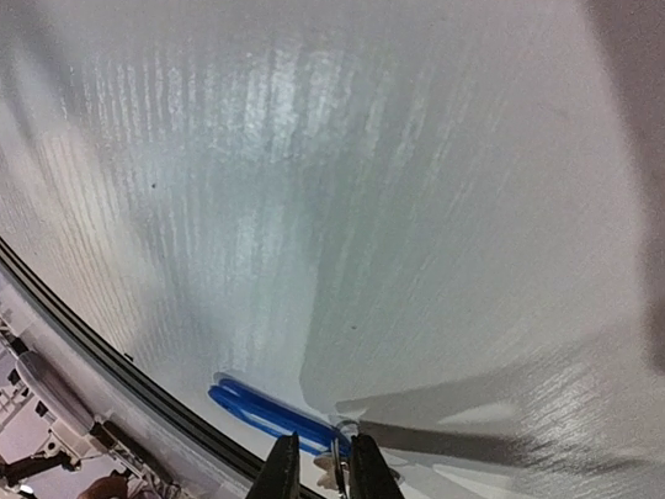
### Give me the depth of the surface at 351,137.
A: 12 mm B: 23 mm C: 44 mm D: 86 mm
C: 44 mm

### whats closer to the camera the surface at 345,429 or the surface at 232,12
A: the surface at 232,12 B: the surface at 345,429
A: the surface at 232,12

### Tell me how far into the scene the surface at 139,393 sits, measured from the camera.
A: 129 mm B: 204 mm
B: 204 mm

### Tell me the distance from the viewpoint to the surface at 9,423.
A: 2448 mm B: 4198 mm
A: 2448 mm

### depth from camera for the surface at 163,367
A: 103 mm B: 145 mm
B: 145 mm

